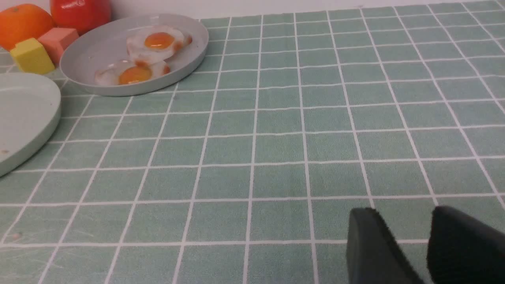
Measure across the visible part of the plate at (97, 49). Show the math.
Actual span: about 18.3 cm
Opposite edges: (61, 70), (208, 41)
Span in the image = sqrt((208 - 61)^2 + (70 - 41)^2) = 150 px
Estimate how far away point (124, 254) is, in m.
0.266
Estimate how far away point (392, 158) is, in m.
0.314
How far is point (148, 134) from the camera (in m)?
0.364
